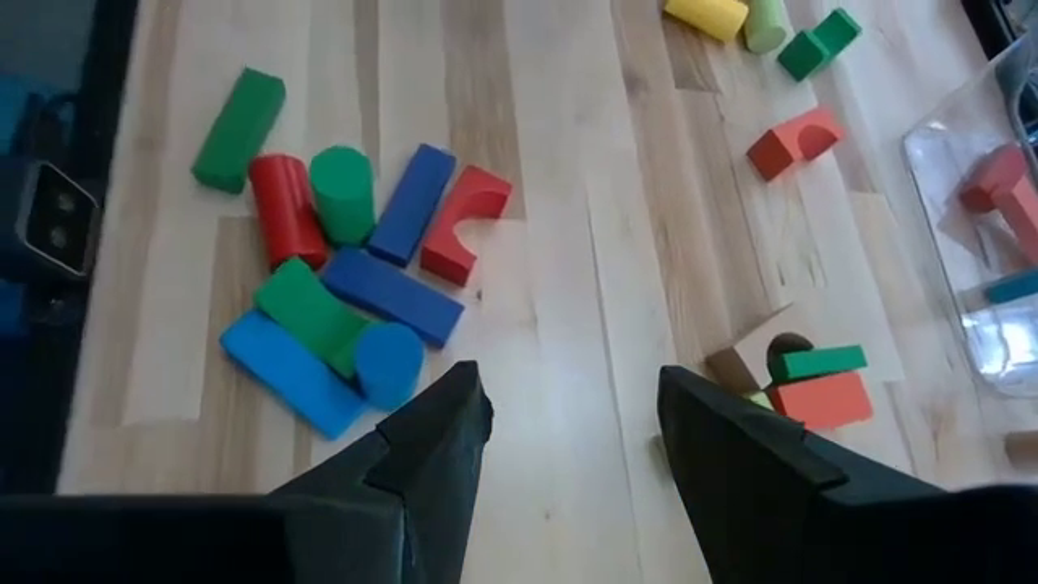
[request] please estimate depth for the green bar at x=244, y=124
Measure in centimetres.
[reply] 29.7 centimetres.
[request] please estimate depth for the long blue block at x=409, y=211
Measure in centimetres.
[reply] 30.3 centimetres.
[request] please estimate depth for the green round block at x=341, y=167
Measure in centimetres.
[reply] 25.3 centimetres.
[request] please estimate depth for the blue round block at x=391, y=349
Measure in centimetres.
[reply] 22.9 centimetres.
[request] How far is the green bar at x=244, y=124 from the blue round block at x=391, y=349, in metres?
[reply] 0.171 metres.
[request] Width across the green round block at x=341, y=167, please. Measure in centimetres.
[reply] 2.7 centimetres.
